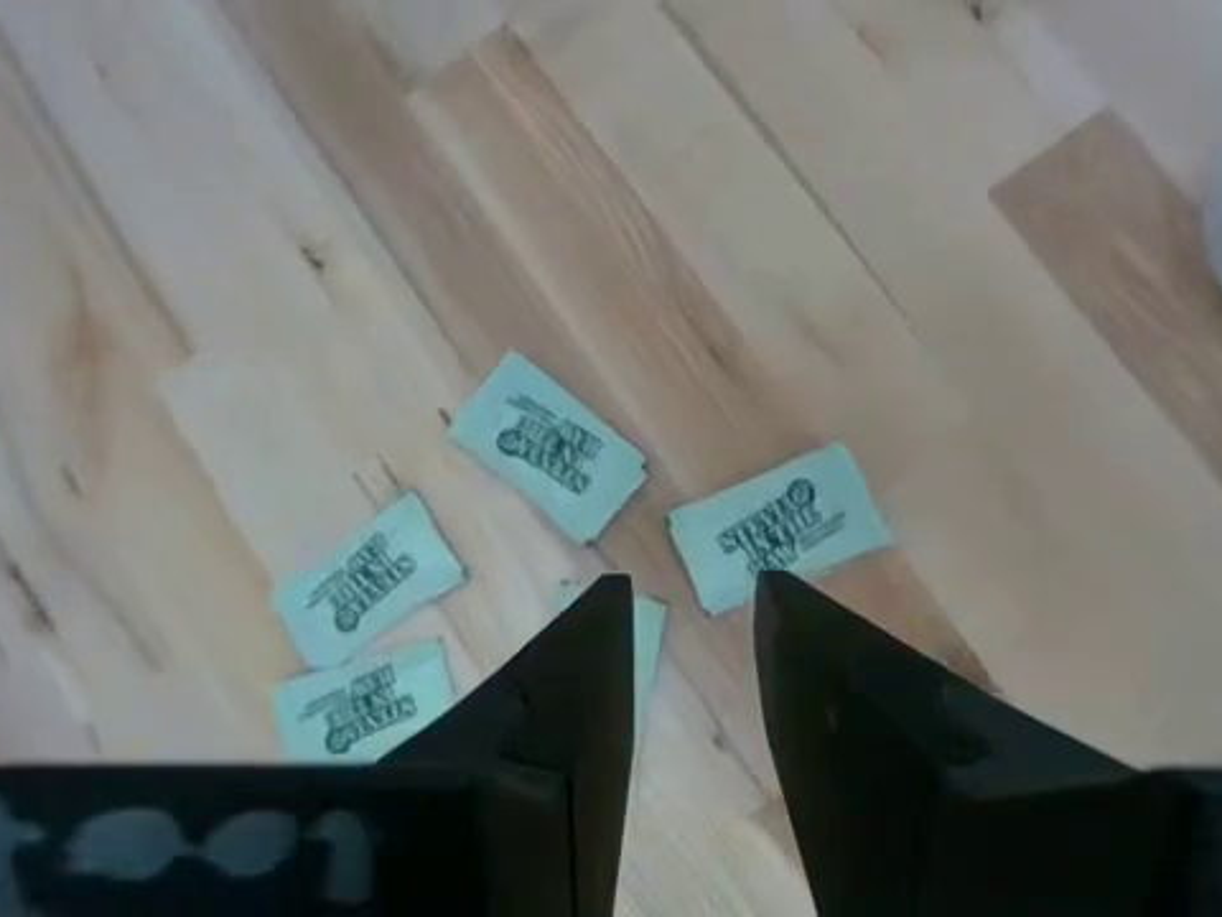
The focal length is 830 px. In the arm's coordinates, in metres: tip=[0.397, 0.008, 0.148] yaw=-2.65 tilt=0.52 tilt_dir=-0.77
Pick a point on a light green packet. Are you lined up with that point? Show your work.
Light green packet: at (793, 520)
Where the gripper would land: (747, 596)
Error right in the picture ≈ 0.015 m
Error up in the picture ≈ 0.023 m
Picture right, in the arm's axes = (cos(yaw), sin(yaw)) = (cos(-2.65), sin(-2.65)) = (-0.882, -0.472)
Picture up, in the arm's axes = (-sin(yaw), cos(yaw)) = (0.472, -0.882)
Move = error right × picture right + error up × picture up = 0.015 × (-0.882, -0.472) + 0.023 × (0.472, -0.882) = (-0.002, -0.027) m
New position = tip + move = (0.397, 0.008) + (-0.002, -0.027) = (0.395, -0.019) m
Distance to move = √((-0.002)² + (-0.027)²) = 0.027 m
Lined up (within 0.02 m)? 0.027 ≥ 0.02, so no
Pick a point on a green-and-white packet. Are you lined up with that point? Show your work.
Green-and-white packet: at (533, 434)
Where the gripper would land: (747, 596)
Error right in the picture ≈ -0.067 m
Error up in the picture ≈ 0.052 m
Picture right, in the arm's axes = (cos(yaw), sin(yaw)) = (cos(-2.65), sin(-2.65)) = (-0.882, -0.472)
Picture up, in the arm's axes = (-sin(yaw), cos(yaw)) = (0.472, -0.882)
Move = error right × picture right + error up × picture up = -0.067 × (-0.882, -0.472) + 0.052 × (0.472, -0.882) = (0.084, -0.014) m
New position = tip + move = (0.397, 0.008) + (0.084, -0.014) = (0.481, -0.006) m
Distance to move = √(0.084² + (-0.014)²) = 0.085 m
Lined up (within 0.02 m)? 0.085 ≥ 0.02, so no
